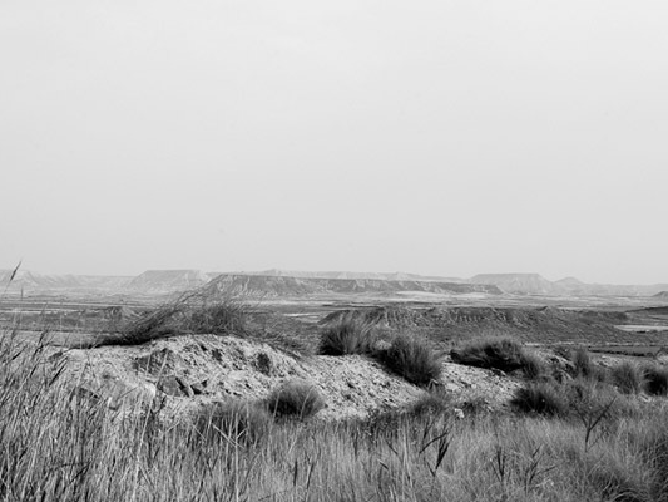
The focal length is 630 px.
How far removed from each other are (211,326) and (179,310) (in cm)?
66

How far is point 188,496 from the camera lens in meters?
3.17

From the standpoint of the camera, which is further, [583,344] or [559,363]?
[583,344]

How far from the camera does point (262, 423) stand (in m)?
7.52

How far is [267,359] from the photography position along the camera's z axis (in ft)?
36.8

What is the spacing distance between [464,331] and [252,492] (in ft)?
125

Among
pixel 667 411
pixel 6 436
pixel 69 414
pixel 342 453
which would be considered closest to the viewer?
pixel 6 436

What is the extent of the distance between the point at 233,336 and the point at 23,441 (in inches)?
346

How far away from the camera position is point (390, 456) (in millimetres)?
5349

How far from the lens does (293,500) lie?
388 centimetres

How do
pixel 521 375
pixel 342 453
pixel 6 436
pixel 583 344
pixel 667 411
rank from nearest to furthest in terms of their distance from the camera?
pixel 6 436 < pixel 342 453 < pixel 667 411 < pixel 521 375 < pixel 583 344

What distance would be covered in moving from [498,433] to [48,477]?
5.64 m

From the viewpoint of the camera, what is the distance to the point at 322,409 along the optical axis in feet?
33.4

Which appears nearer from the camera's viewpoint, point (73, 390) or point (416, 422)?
point (73, 390)

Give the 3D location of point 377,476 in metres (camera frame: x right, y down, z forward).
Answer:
(0.34, 1.75, 4.91)

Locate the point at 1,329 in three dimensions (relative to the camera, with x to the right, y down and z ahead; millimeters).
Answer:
(-2130, 503, 4048)

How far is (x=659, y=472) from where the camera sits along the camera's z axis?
255 inches

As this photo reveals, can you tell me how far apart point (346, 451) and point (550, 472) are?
6.00 ft

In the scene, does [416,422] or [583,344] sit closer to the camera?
[416,422]

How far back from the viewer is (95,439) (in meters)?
3.18

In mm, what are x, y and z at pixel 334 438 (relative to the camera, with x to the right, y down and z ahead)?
(0, 1778, 5996)

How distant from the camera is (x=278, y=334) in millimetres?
12871

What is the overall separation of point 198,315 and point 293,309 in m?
60.5
